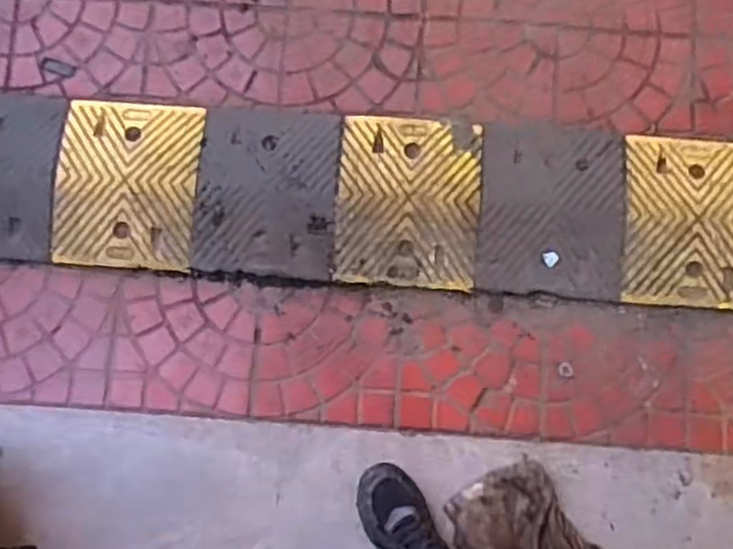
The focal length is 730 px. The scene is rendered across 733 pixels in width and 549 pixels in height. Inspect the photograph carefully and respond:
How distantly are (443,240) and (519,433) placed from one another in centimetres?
35.2

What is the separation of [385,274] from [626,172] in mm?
453

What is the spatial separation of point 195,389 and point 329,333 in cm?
24.7

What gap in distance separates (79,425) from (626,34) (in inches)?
46.53

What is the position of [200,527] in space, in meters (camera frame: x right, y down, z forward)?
(-0.282, 0.432, 1.224)

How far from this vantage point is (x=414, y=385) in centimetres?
124.5

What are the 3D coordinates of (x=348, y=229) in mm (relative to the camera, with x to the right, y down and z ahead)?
(-31, -75, 1267)

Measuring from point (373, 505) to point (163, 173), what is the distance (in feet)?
2.192

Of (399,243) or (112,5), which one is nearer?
(399,243)

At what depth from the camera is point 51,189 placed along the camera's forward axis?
1.305 meters

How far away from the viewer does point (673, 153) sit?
1275 millimetres

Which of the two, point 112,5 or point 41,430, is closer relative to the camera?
point 41,430

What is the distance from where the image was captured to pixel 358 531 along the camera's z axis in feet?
3.950

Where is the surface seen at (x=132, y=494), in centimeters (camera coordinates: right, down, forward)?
(-39.1, 37.0, 121.2)

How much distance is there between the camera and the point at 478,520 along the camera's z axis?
1.204 meters

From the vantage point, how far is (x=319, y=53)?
4.489 ft

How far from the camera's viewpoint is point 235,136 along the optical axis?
1.311m

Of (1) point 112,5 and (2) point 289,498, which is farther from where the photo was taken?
(1) point 112,5

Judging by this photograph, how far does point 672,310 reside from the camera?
124.0 centimetres

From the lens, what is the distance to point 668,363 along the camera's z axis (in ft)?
4.038

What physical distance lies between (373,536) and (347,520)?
0.054 metres
